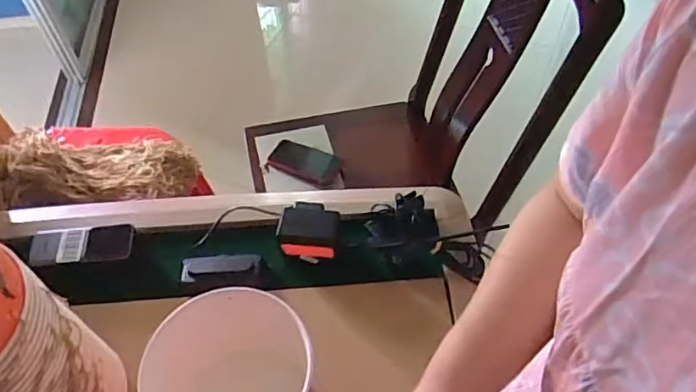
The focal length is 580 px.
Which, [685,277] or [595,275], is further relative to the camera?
[595,275]

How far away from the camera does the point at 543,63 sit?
0.946 m

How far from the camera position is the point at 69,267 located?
71.9 centimetres

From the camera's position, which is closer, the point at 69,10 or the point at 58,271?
the point at 58,271

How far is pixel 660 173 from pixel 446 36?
969 mm

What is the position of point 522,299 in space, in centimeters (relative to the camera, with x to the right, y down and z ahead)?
(12.8, 7.6, 42.2)

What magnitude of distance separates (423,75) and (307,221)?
69.2 cm

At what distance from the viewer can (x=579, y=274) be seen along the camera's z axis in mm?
358

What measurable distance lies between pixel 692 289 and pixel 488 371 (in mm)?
161

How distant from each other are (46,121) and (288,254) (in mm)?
1789

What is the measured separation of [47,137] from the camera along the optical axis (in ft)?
3.411

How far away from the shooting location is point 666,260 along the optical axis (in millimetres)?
305

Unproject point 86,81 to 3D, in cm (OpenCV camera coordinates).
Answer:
(-93.4, -40.7, 205.0)

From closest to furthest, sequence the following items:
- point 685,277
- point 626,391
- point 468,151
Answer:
point 685,277 < point 626,391 < point 468,151

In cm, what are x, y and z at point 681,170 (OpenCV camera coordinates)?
(17.2, -1.3, 29.7)

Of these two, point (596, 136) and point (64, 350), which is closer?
point (596, 136)

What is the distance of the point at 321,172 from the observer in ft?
4.137

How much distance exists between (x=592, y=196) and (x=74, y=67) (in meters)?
2.021

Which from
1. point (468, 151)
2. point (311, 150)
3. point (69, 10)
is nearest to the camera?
point (468, 151)

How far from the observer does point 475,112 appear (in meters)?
1.076

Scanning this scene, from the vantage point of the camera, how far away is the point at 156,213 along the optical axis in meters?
0.812

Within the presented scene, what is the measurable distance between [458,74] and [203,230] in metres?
0.615

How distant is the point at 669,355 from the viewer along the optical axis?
299 mm
